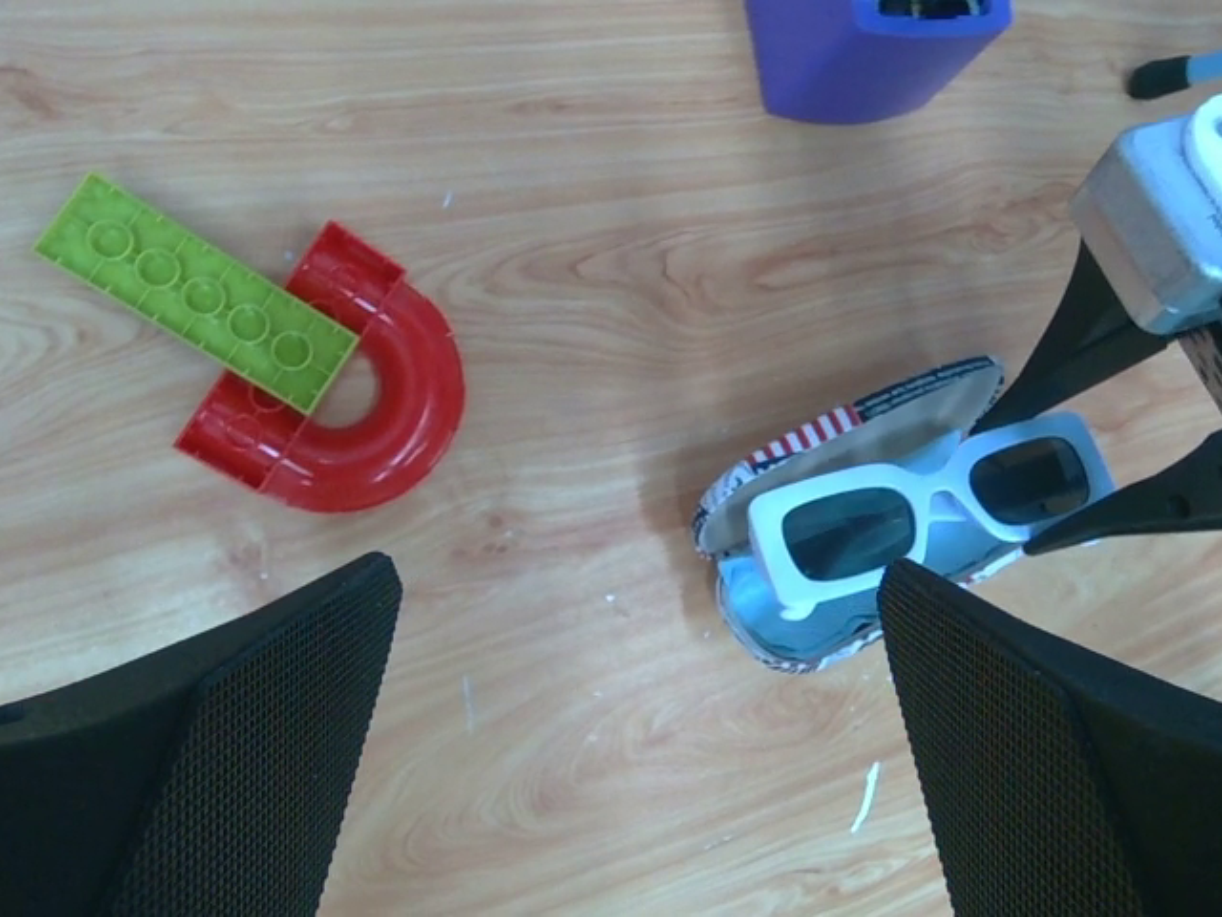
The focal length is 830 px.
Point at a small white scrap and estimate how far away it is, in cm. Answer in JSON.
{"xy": [873, 774], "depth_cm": 39.0}
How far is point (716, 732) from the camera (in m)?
0.363
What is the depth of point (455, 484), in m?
0.328
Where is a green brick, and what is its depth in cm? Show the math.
Position in the image: (136, 256)
Edges: (173, 332), (221, 252)
Span in the image = sqrt((221 - 173)**2 + (332 - 252)**2) = 93 px
True span ~ 3.1 cm
Distance from the camera = focal length * true span / span in the image = 830 * 3.1 / 93 = 27.7 cm
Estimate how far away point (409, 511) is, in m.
0.322
